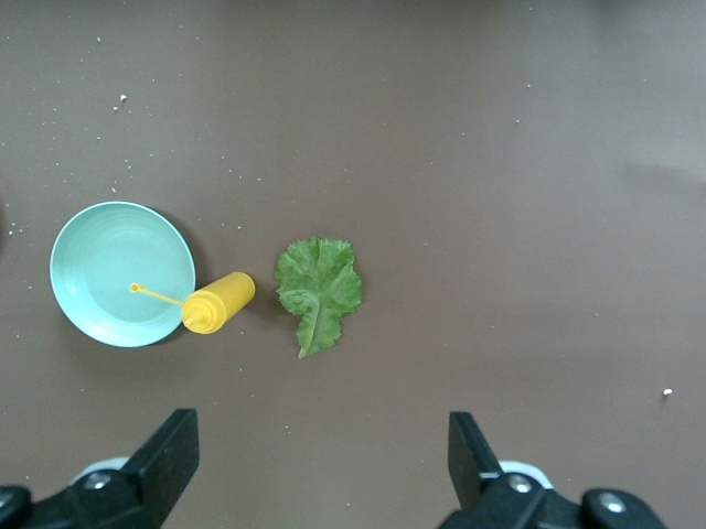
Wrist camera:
the lettuce leaf at (318, 292) depth from viewpoint ... 58 cm
gripper opening for the lettuce leaf at (318, 292) ... 11 cm
